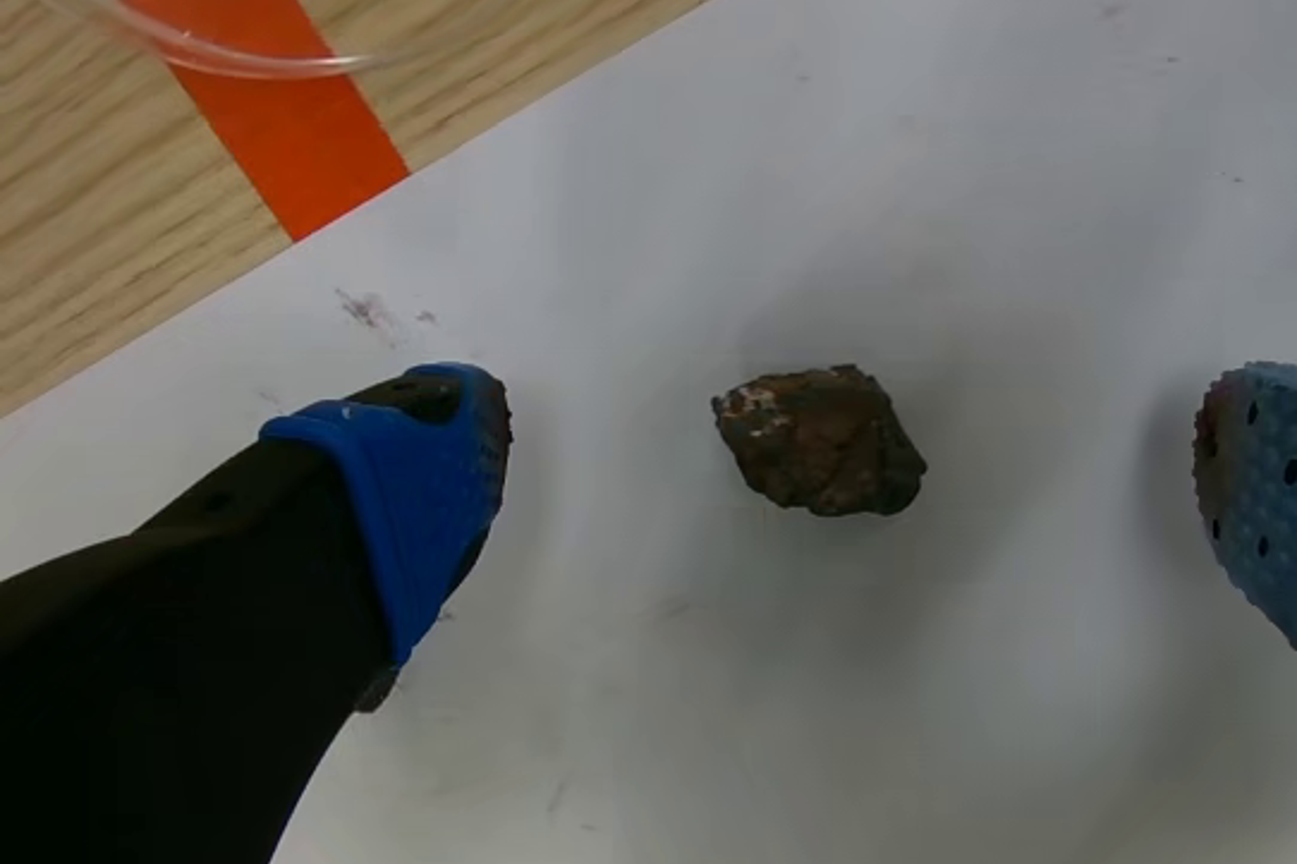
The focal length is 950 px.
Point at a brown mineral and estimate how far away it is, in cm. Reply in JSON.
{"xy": [817, 439], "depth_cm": 11.6}
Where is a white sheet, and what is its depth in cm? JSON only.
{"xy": [1066, 140], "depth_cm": 11.7}
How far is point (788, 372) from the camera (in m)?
0.130
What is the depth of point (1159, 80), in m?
0.114
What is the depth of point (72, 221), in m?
0.125
